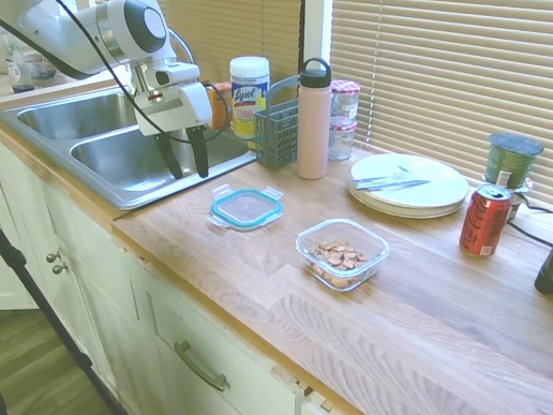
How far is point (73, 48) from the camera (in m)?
0.647
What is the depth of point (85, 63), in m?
0.666
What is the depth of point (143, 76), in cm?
74.3
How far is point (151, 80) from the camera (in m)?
0.737
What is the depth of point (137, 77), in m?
0.751
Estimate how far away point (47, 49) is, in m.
0.623
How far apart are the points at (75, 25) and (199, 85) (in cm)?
20.8
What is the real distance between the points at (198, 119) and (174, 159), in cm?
15.4
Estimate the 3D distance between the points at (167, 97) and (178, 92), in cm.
4.0
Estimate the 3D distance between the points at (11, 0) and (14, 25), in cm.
8.8
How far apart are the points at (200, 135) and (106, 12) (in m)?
0.249
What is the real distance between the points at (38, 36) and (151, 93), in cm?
20.9
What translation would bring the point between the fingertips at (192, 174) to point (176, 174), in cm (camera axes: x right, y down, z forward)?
-3.7, -0.1, 1.9
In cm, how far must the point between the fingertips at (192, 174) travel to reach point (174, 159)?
5.3
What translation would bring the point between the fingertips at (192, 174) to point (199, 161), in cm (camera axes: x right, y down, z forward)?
2.5, -2.2, -5.0
